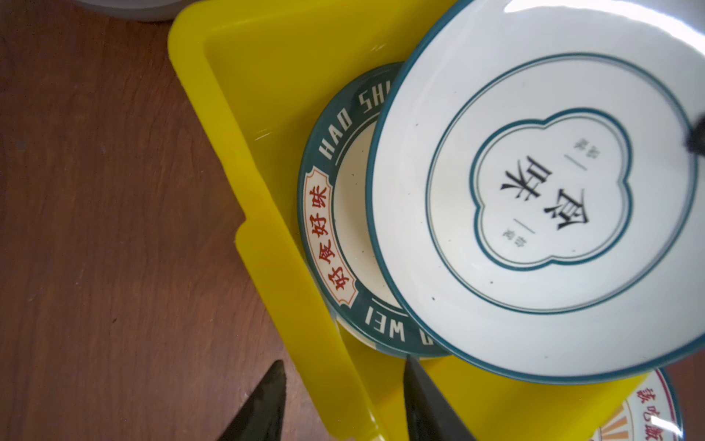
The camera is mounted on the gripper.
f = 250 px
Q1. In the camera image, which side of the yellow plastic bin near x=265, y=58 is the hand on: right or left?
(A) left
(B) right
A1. B

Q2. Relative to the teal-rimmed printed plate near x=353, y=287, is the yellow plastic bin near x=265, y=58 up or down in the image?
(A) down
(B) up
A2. B

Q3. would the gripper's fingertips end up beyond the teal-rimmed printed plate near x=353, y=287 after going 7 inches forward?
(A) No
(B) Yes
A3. B

